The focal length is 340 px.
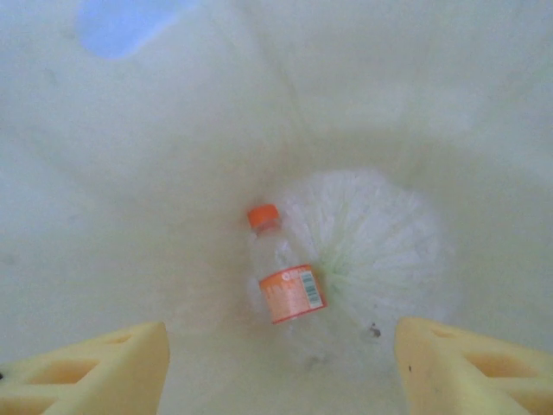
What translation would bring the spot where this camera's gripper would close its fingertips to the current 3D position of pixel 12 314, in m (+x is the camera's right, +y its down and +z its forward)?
(-0.109, 0.008, 0.043)

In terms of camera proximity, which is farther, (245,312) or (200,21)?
(245,312)

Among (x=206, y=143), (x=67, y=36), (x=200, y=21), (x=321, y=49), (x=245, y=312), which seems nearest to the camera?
(x=67, y=36)

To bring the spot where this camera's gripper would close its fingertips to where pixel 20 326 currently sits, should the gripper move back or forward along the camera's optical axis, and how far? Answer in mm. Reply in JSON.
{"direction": "forward", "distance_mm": 45}

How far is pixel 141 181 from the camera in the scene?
19.0 cm

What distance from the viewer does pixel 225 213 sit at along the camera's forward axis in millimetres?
299

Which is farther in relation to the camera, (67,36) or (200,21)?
(200,21)

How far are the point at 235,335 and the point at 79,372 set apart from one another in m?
0.231

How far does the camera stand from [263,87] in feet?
0.634

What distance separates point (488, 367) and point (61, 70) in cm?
16.0

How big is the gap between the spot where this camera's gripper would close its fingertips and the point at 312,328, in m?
0.255

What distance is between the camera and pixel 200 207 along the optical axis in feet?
0.848

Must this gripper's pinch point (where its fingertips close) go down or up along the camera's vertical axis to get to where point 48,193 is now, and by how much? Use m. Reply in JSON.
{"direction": "up", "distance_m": 0.042}

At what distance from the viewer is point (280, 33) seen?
15.8 centimetres

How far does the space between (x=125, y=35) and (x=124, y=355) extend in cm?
11.8

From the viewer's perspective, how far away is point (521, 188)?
18.6cm

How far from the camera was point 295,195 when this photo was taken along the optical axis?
13.81 inches

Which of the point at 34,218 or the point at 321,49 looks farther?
the point at 321,49

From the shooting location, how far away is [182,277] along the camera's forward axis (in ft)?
0.822

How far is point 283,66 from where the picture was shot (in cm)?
17.9

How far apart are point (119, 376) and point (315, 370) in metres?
0.284

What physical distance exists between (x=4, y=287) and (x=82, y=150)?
0.063m

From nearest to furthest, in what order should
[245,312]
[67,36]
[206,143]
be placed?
[67,36] < [206,143] < [245,312]

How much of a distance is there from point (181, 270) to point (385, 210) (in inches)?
8.14

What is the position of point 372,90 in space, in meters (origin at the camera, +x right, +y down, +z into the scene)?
(0.057, -0.071, 0.203)

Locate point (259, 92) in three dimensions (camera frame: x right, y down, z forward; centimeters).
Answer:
(-1.1, -6.7, 19.6)

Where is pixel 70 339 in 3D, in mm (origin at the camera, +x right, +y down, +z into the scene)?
(-98, 62, 158)
